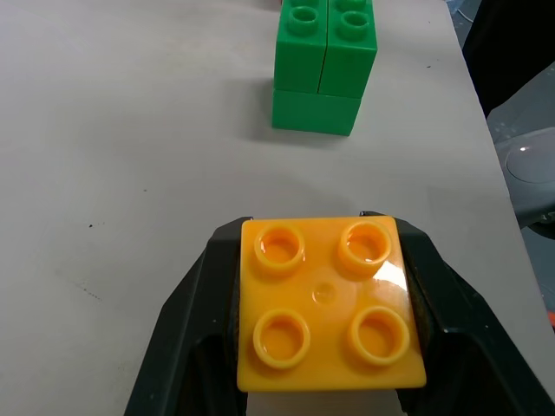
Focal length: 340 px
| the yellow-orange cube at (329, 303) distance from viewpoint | 6.5cm |
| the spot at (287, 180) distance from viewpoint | 12.3cm |
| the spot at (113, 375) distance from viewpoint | 8.7cm |
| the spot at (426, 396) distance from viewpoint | 6.4cm |
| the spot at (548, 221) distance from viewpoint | 31.0cm |
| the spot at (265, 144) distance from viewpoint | 13.2cm |
